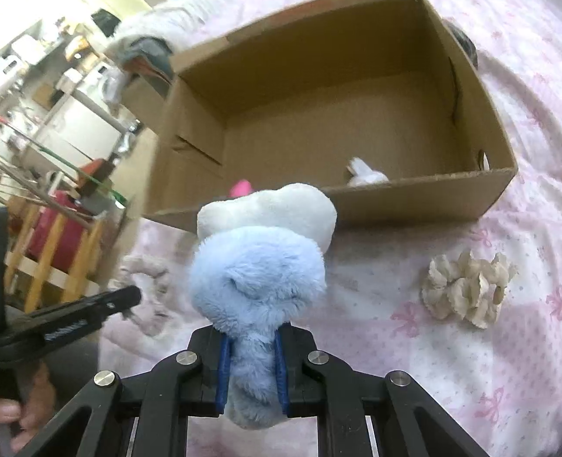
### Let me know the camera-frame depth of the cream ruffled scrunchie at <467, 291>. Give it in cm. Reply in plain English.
The estimated depth of the cream ruffled scrunchie at <467, 291> from the camera is 12.9 cm.

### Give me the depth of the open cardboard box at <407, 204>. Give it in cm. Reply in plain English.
The open cardboard box at <407, 204> appears at a camera distance of 15.6 cm.

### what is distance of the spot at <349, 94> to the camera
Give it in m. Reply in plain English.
In camera coordinates, the spot at <349, 94> has a depth of 0.268 m.

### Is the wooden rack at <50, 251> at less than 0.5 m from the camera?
no

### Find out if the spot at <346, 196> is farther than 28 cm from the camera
no

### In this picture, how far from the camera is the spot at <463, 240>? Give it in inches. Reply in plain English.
The spot at <463, 240> has a depth from the camera of 6.7 in.

